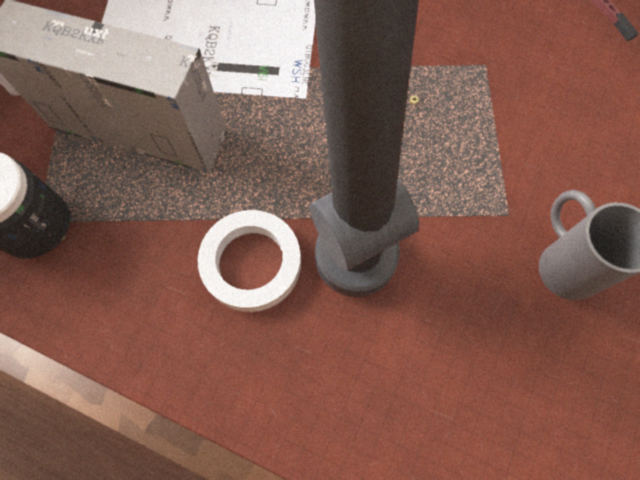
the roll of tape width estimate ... 0.112 m.
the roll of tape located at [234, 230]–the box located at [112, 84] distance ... 0.194 m.
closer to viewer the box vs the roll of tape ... The box.
